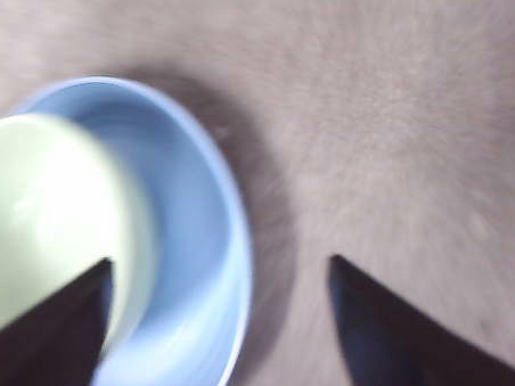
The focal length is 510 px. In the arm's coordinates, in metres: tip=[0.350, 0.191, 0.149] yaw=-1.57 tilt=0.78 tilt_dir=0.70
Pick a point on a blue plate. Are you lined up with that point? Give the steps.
Blue plate: pixel (165, 378)
Spot straight below the gripper: (366, 266)
Offset right in the picture: about -0.100 m
Offset up in the picture: about -0.056 m
Picture right, in the arm's axes = (cos(yaw), sin(yaw)) = (cos(-1.57), sin(-1.57)) = (0.001, -1.000)
Picture up, in the arm's axes = (-sin(yaw), cos(yaw)) = (1.000, 0.001)
Move = offset right * picture right + offset up * picture up = -0.100 * (0.001, -1.000) + (-0.056) * (1.000, 0.001) = (-0.056, 0.100) m
New position = tip + move = (0.350, 0.191) + (-0.056, 0.100) = (0.294, 0.291) m
Distance to move = sqrt((-0.056)^2 + 0.100^2) = 0.115 m
Lined up (within 0.02 m)? 0.115 >= 0.02, so no
